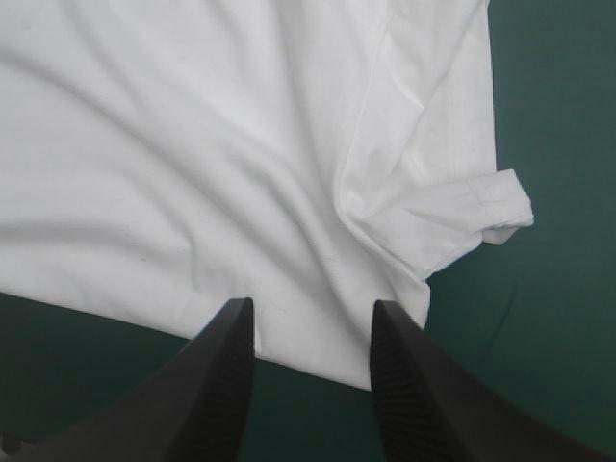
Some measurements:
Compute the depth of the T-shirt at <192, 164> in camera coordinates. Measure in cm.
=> It's 28.2 cm away.
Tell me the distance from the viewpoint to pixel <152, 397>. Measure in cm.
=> Roughly 7.5 cm from the viewpoint.
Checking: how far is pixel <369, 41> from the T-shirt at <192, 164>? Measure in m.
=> Looks like 0.122 m.
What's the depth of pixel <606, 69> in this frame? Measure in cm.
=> 24.7 cm.
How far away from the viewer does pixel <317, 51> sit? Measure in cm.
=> Pixel <317, 51> sits about 24.1 cm away.
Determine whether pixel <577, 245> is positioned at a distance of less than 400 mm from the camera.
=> Yes
